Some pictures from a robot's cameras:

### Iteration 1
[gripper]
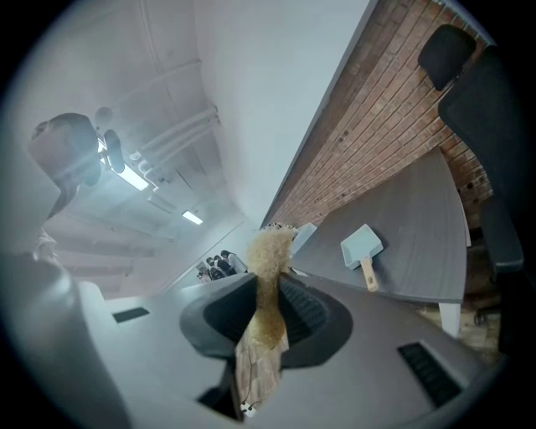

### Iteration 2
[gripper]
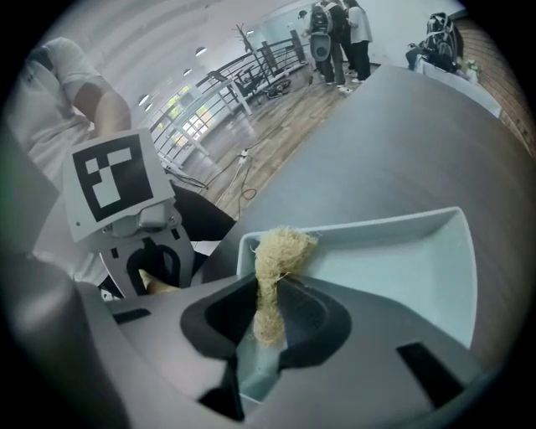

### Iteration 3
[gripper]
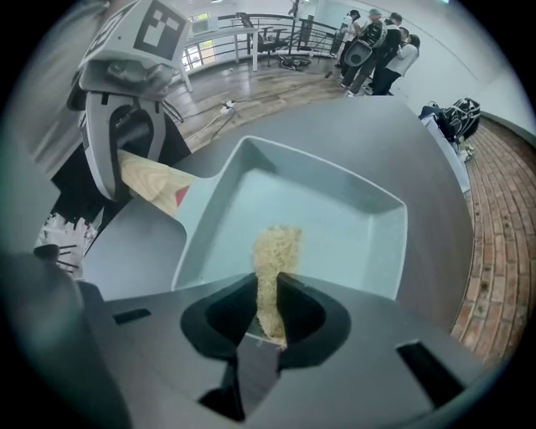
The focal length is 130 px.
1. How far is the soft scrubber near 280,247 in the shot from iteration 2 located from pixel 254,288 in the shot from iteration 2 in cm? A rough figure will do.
4 cm
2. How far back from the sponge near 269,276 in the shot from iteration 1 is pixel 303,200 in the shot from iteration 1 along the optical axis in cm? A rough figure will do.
156 cm
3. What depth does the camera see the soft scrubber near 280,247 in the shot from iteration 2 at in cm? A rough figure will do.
11 cm
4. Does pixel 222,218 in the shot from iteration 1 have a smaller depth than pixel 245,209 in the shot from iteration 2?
no
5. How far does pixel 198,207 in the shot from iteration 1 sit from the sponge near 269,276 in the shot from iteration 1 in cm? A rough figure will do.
393 cm
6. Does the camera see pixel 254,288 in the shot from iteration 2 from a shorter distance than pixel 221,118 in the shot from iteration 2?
yes
